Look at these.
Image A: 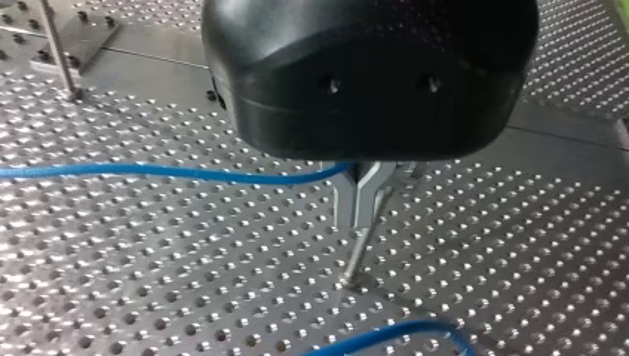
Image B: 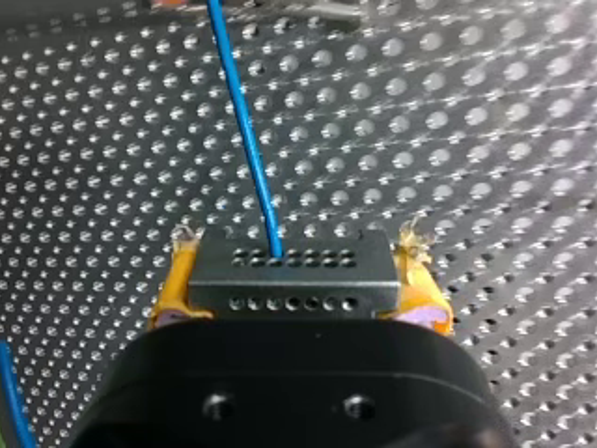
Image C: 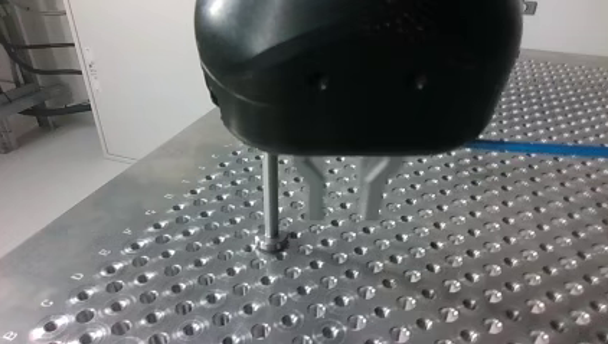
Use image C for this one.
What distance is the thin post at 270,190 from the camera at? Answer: 23.4 cm
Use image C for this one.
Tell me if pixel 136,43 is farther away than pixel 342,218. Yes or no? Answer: Yes
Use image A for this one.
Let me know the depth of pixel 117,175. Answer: 37.0 cm
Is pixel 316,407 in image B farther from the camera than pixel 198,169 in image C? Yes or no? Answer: No
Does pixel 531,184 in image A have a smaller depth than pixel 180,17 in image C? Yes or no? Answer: Yes
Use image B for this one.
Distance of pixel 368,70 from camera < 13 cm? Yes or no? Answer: No
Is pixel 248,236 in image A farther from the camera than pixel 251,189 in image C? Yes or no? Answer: Yes
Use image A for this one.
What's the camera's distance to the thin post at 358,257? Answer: 30.8 cm
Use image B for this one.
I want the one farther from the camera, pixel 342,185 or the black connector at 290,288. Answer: Pixel 342,185
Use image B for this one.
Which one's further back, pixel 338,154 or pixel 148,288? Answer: Pixel 148,288
